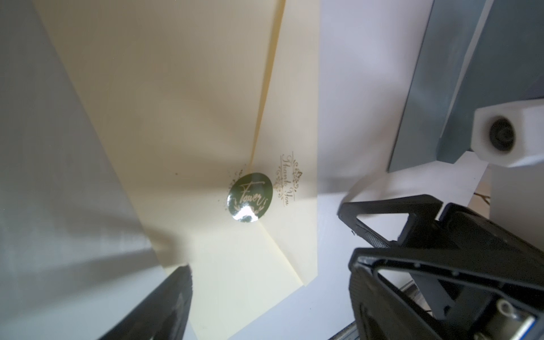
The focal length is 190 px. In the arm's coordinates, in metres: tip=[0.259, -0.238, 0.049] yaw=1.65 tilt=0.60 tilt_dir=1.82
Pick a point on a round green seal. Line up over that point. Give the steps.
Round green seal: pixel (250, 194)
Going straight down, the gripper lands at: (240, 235)
Error right in the image ≈ 0.008 m
Error up in the image ≈ 0.025 m
Image right, in the arm's axes = (cos(yaw), sin(yaw)) = (cos(1.65), sin(1.65)) = (-0.079, 0.997)
Image up, in the arm's axes = (-sin(yaw), cos(yaw)) = (-0.997, -0.079)
Move = error right × image right + error up × image up = 0.008 × (-0.079, 0.997) + 0.025 × (-0.997, -0.079) = (-0.026, 0.006) m
New position = tip + move = (0.259, -0.238) + (-0.026, 0.006) = (0.233, -0.232) m
Distance to move = √((-0.026)² + 0.006²) = 0.027 m
Already lined up (within 0.02 m)? 0.027 ≥ 0.02, so no
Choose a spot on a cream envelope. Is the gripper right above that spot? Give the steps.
Cream envelope: pixel (165, 63)
Going straight down, the gripper lands at: (240, 235)
Error right in the image ≈ -0.026 m
Error up in the image ≈ 0.091 m
Image right, in the arm's axes = (cos(yaw), sin(yaw)) = (cos(1.65), sin(1.65)) = (-0.079, 0.997)
Image up, in the arm's axes = (-sin(yaw), cos(yaw)) = (-0.997, -0.079)
Move = error right × image right + error up × image up = -0.026 × (-0.079, 0.997) + 0.091 × (-0.997, -0.079) = (-0.089, -0.033) m
New position = tip + move = (0.259, -0.238) + (-0.089, -0.033) = (0.170, -0.271) m
Distance to move = √((-0.089)² + (-0.033)²) = 0.095 m
Lined up (within 0.02 m)? 0.095 ≥ 0.02, so no
